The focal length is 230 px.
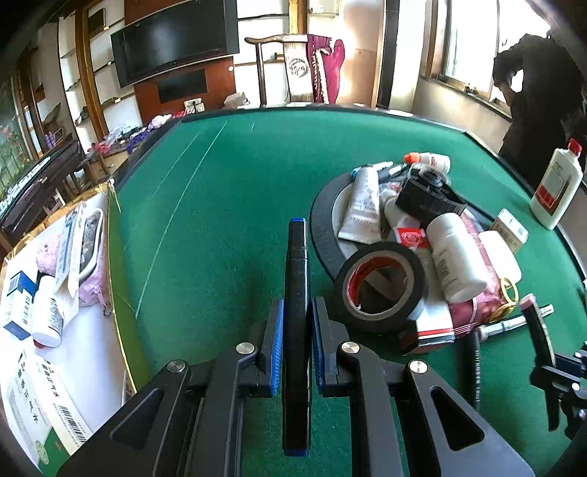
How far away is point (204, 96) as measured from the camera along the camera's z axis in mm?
1625

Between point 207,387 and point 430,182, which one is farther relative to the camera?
point 430,182

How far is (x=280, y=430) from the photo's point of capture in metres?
0.100

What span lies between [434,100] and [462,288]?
193.9 cm

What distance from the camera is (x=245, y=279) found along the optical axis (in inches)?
6.70

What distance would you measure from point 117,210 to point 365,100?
2.128 m

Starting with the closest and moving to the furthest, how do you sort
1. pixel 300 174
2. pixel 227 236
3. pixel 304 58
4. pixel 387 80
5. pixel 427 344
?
1. pixel 427 344
2. pixel 227 236
3. pixel 300 174
4. pixel 304 58
5. pixel 387 80

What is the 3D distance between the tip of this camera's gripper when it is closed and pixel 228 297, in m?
0.056

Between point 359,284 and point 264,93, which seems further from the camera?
point 264,93

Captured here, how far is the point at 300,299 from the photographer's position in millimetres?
120

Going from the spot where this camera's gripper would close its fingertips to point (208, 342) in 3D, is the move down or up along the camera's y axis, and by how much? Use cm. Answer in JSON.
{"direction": "down", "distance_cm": 2.9}

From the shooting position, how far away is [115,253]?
0.493ft

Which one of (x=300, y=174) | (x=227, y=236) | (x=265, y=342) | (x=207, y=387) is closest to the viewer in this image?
(x=207, y=387)

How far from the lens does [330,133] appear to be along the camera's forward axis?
0.358m

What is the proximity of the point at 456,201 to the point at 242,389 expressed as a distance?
0.680ft

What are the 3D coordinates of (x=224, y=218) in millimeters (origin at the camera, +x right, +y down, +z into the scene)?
(-68, -30, 214)

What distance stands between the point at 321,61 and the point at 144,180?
1009 millimetres

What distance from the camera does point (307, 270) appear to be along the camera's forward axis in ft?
0.441

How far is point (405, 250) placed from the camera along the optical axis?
130 mm

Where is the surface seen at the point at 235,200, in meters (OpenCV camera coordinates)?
(-0.063, -0.052, 0.233)

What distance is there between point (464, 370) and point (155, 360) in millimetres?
224

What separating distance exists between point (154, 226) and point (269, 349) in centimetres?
20.3

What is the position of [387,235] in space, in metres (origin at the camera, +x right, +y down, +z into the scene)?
(0.088, -0.013, 0.199)

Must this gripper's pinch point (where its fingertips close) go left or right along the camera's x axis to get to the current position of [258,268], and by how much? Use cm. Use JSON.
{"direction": "left", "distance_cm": 2.8}

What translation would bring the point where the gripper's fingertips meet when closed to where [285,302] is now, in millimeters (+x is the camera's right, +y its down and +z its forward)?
(-4, -6, -10)

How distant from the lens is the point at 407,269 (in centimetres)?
12.3

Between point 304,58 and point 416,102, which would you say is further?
point 416,102
